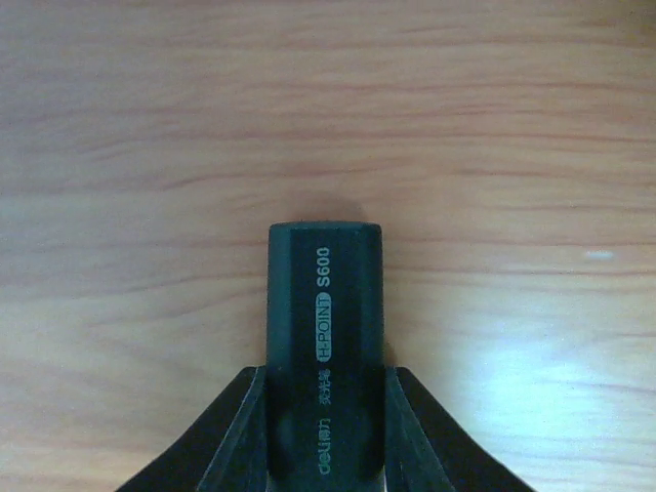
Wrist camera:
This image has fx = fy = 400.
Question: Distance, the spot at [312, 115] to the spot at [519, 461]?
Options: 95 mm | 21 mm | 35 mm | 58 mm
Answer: 95 mm

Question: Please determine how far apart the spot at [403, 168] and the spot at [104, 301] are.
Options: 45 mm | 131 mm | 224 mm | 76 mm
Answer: 76 mm

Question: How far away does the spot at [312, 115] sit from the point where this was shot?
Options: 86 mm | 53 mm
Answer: 86 mm

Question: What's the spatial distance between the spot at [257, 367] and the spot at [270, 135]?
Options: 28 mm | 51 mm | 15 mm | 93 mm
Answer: 51 mm

